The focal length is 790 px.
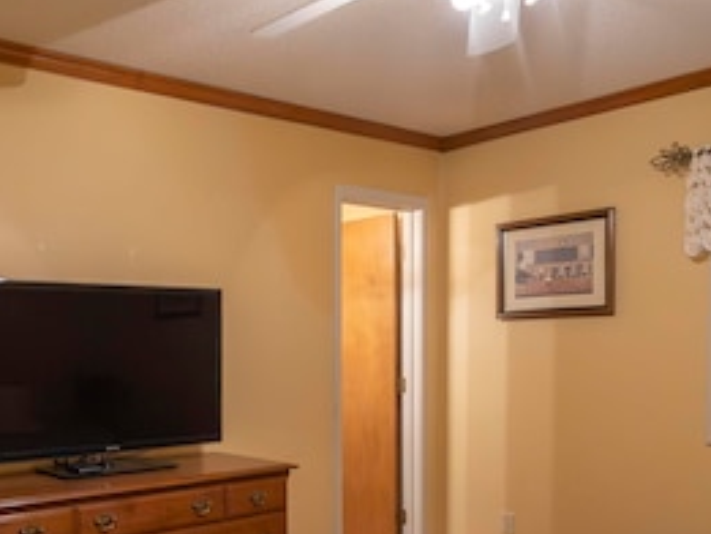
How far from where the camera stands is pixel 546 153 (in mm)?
4311

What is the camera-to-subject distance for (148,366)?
9.58 feet

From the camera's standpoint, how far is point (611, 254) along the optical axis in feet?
13.2

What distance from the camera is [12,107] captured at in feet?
9.45

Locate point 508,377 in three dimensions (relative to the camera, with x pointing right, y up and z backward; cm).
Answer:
(75, -59, -433)

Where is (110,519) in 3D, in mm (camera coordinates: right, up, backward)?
(-799, -828, -2422)

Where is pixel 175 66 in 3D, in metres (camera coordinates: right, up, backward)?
(-0.75, 0.82, -3.29)

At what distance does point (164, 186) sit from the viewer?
338 cm

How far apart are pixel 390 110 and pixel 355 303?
1166 mm

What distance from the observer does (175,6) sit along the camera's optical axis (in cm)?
273

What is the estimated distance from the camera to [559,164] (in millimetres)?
4261

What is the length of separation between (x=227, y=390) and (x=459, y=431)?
1.53 meters

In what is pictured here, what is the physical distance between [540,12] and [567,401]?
188cm

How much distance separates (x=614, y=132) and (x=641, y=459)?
149 cm

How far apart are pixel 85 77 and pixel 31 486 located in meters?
1.65

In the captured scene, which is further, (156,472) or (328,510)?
(328,510)

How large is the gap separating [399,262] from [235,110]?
4.51 ft

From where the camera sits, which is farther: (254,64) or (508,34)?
(254,64)

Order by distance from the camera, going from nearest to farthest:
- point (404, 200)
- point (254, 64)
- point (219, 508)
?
point (219, 508) < point (254, 64) < point (404, 200)

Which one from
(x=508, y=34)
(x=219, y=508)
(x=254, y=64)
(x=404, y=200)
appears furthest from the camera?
(x=404, y=200)

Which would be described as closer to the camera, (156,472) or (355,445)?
(156,472)

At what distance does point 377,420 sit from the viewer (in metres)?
4.56

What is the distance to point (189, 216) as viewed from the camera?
3462 millimetres
